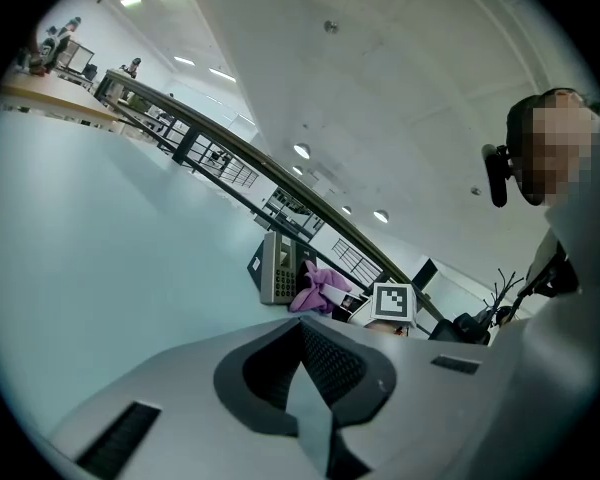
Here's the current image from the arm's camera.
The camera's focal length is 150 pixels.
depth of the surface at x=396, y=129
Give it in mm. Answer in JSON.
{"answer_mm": 2370}

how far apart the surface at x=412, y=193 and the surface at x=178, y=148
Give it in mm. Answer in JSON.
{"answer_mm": 4622}

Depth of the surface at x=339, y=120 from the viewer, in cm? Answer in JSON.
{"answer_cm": 311.0}

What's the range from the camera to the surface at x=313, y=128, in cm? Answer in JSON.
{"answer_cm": 386.9}

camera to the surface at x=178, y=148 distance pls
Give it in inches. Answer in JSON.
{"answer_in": 23.9}

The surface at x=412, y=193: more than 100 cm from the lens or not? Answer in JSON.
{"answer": true}

